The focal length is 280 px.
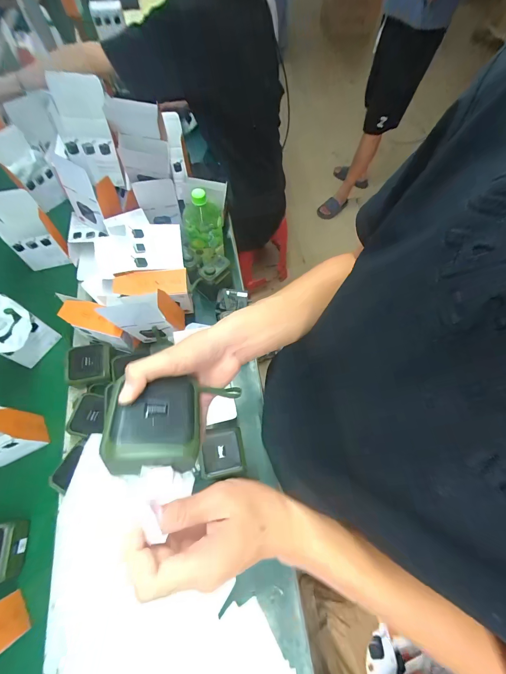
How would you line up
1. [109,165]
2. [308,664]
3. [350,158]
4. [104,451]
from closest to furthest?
[104,451], [308,664], [109,165], [350,158]

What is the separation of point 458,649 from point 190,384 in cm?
31.2

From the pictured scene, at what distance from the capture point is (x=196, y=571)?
0.619 ft

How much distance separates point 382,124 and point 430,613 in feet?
6.466

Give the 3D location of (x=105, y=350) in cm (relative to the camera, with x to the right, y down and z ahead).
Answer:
(-33.2, 3.0, 62.4)

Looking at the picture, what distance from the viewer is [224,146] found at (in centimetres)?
108.2

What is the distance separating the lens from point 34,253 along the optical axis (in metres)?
0.705

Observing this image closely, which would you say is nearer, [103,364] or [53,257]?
[103,364]

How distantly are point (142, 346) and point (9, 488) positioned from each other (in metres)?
0.379

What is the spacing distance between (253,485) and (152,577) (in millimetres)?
98

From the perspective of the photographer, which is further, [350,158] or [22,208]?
[350,158]

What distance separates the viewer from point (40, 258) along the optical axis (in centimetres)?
72.3

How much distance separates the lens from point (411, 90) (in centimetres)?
146.8

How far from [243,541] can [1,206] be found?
839mm

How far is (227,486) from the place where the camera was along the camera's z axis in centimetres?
24.0

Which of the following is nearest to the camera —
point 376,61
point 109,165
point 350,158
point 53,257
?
point 109,165

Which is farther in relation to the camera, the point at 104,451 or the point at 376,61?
the point at 376,61

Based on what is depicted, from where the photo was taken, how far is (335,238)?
2052 mm

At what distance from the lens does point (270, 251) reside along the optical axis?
4.938ft

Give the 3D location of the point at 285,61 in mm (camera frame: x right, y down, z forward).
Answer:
(146, -1247, 1254)

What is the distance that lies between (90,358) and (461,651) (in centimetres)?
67.9

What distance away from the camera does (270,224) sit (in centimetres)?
139.6

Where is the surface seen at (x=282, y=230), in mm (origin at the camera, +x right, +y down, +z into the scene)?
(156, -564, 1473)
